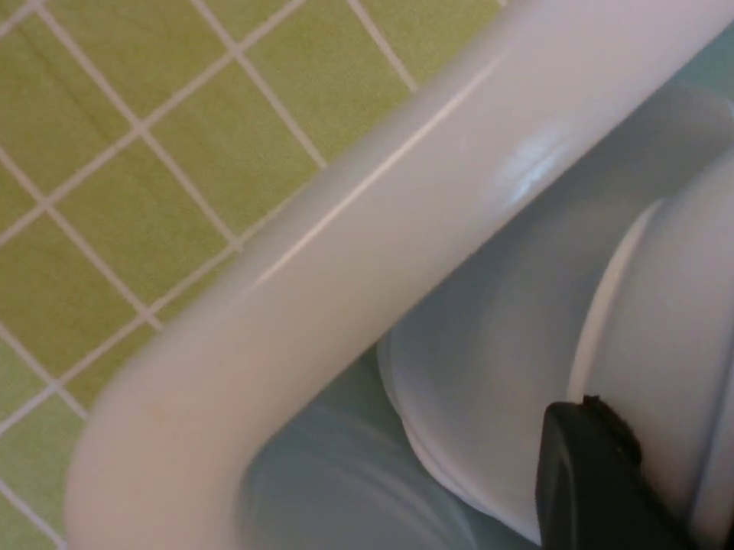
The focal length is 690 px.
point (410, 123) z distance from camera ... 9.2 centimetres
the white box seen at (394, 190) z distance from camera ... 9.2 centimetres
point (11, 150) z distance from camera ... 21.7 centimetres
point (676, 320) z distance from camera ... 10.3 centimetres
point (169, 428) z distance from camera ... 9.2 centimetres
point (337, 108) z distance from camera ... 22.7 centimetres
